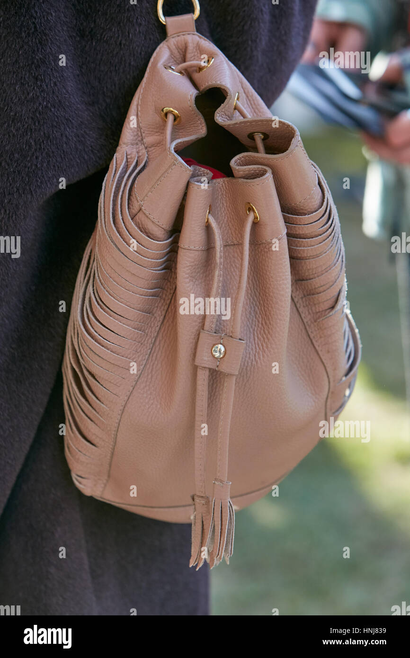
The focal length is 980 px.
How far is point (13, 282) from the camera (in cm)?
68.8
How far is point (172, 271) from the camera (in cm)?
68.2
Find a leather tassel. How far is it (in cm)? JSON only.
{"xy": [221, 524], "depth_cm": 68.3}
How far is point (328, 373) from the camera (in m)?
0.73
